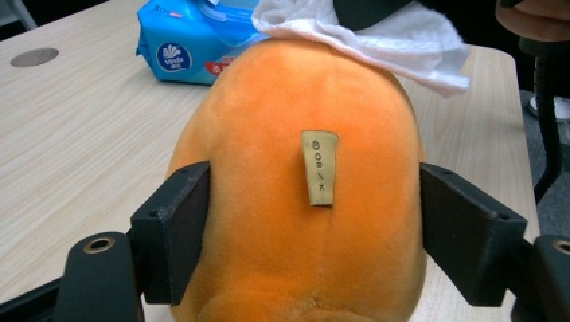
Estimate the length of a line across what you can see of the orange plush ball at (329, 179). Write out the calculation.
Actual size ≈ 6.0 cm
Edges: (211, 182), (418, 178)
Size in the image = sqrt((418 - 211)^2 + (182 - 178)^2) = 207 px
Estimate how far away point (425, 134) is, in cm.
24.4
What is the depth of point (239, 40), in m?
0.253
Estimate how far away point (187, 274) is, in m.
0.074
